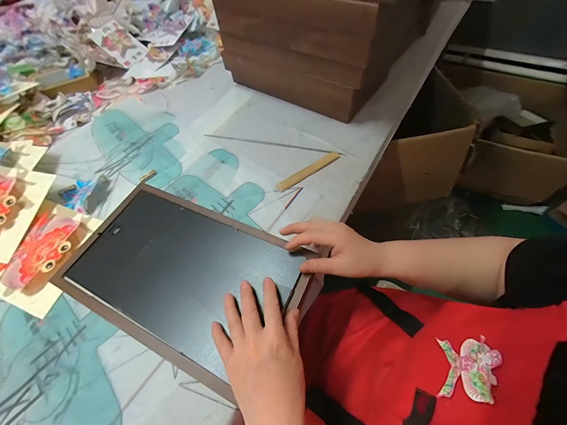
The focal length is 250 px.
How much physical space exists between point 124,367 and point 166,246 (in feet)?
0.562

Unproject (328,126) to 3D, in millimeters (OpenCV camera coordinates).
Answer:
(98, -190, 547)

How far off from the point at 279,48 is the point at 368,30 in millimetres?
199

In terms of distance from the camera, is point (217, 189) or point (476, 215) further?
point (476, 215)

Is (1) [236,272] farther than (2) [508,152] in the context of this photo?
No

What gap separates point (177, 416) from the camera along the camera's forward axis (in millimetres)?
302

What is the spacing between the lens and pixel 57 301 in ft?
1.310

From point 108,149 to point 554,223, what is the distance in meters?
1.592

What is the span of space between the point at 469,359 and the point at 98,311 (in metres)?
0.428

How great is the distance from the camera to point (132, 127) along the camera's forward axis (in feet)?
2.006

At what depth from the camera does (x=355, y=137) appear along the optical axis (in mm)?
535

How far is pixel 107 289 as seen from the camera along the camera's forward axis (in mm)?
355

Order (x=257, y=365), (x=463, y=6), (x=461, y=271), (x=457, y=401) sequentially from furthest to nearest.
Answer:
(x=463, y=6)
(x=461, y=271)
(x=257, y=365)
(x=457, y=401)

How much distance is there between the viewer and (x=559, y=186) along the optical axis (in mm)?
1004

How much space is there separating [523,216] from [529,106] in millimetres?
566

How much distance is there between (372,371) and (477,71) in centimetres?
149.9

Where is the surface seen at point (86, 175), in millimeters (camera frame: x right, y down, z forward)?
(-436, -82, 552)

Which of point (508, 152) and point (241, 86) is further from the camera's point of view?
point (508, 152)

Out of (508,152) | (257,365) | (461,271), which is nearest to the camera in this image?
(257,365)

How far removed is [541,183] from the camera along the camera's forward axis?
1.010 meters

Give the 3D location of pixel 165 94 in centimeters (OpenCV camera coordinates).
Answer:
(-32.3, -32.5, 68.3)

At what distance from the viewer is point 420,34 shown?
0.700m

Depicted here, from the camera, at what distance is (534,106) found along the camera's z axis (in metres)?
1.190
